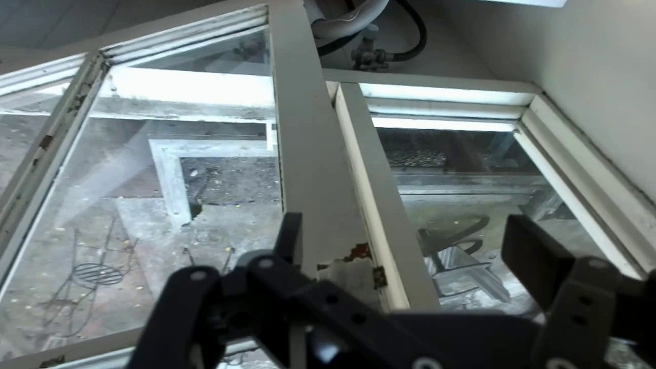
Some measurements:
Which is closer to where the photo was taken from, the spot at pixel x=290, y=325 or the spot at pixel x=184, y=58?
spot at pixel x=290, y=325
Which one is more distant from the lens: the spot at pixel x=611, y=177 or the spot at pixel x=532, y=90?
spot at pixel x=532, y=90
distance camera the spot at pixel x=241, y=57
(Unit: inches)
20.2
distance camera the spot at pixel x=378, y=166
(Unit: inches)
20.4
